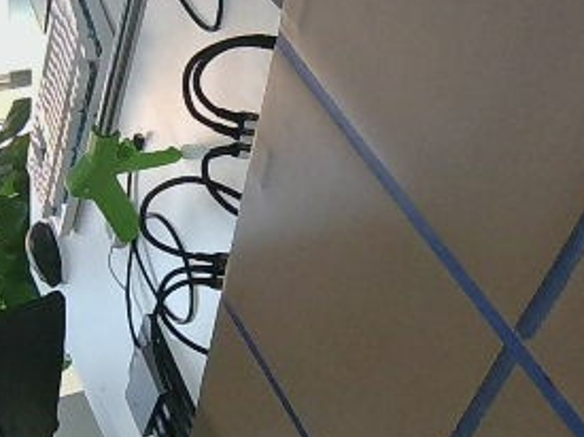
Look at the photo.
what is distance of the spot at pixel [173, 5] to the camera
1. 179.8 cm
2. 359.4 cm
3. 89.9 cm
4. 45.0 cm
3.
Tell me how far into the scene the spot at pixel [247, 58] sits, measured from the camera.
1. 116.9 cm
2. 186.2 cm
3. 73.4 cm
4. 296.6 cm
3.
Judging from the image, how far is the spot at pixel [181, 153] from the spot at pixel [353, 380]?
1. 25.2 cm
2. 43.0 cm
2.
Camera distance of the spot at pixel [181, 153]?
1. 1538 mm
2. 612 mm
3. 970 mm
3.
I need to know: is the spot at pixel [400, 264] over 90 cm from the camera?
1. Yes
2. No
2.
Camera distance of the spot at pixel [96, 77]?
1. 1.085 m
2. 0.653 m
1.
